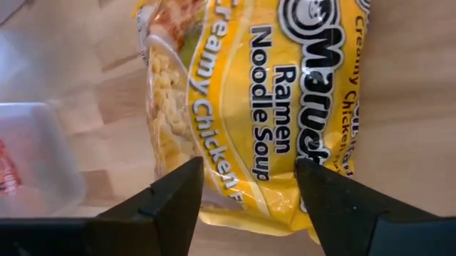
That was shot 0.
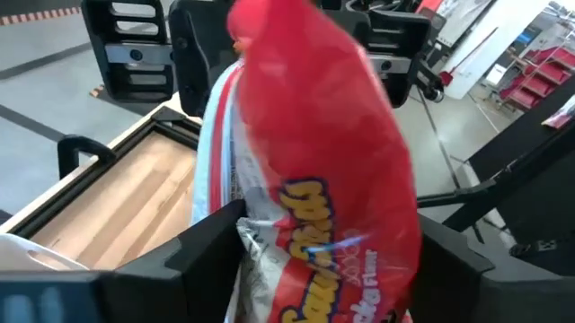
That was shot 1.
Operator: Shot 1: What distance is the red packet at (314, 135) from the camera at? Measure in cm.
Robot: roughly 6.4 cm
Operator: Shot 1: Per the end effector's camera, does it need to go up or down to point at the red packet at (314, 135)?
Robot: up
